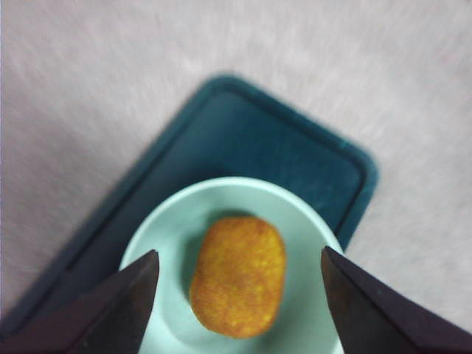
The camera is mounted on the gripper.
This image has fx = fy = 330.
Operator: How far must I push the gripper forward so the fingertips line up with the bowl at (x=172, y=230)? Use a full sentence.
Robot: The remaining forward travel before the fingers are even with the bowl is 85 mm.
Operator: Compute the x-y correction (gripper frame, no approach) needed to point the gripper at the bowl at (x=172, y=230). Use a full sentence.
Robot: To center the bowl at (x=172, y=230) on the tool axis, the gripper moves 45 mm to the left and 37 mm down.
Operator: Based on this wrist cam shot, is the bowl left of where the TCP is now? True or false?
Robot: true
